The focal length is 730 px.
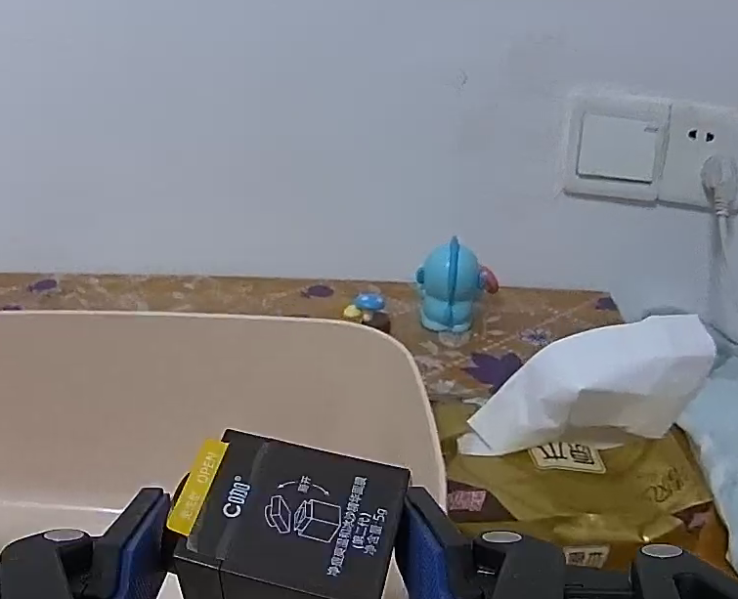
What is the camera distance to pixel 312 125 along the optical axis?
22.51 inches

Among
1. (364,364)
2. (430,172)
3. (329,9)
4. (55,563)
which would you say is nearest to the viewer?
(55,563)

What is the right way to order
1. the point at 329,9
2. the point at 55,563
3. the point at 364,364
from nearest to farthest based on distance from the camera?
the point at 55,563 < the point at 364,364 < the point at 329,9

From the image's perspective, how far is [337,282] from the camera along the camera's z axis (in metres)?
0.619

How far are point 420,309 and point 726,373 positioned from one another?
0.813 ft

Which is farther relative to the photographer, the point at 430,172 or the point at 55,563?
the point at 430,172

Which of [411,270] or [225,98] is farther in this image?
[411,270]

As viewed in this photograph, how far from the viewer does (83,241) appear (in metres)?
0.615

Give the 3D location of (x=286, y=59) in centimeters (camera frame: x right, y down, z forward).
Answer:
(-6.1, -18.9, 54.8)

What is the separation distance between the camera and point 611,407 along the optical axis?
300 mm

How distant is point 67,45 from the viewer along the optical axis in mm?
539

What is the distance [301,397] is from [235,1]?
1.143 ft

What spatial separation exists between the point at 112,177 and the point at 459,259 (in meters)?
0.299

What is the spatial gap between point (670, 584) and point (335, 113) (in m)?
0.523

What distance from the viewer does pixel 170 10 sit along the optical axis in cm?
53.0

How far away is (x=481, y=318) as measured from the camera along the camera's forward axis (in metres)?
0.571

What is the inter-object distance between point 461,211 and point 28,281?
15.25 inches

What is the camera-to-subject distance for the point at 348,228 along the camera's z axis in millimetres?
609

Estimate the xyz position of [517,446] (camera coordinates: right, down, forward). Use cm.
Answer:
(6.7, 6.4, 31.7)

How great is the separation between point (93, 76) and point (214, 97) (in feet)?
0.342

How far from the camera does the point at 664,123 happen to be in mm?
559

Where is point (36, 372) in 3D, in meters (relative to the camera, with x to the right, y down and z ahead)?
(-0.160, 0.035, 0.326)

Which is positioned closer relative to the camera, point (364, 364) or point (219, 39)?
point (364, 364)
